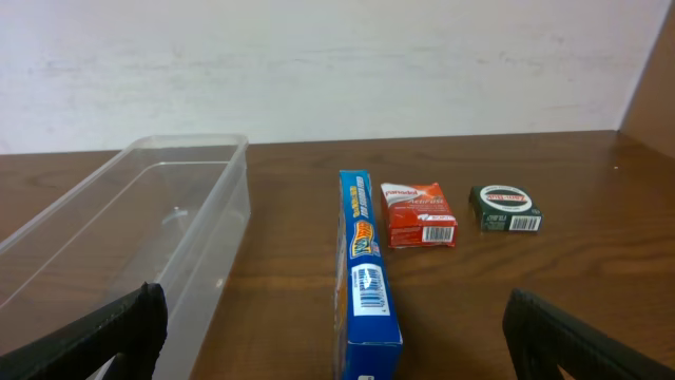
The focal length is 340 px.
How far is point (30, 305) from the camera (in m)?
0.257
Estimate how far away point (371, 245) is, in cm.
21.4
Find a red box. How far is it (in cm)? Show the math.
Position in the image: (420, 221)
Endpoints: (384, 215), (451, 214)
Span in the image = sqrt((451 - 384)**2 + (215 - 214)**2) = 67 px
True span ~ 6.9 cm
Distance = focal length * true span / span in the image = 340 * 6.9 / 67 = 35.0 cm
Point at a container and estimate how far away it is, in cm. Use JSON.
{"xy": [146, 225], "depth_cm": 39.5}
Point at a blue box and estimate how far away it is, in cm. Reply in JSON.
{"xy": [369, 341], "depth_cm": 15.8}
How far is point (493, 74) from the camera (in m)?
0.569
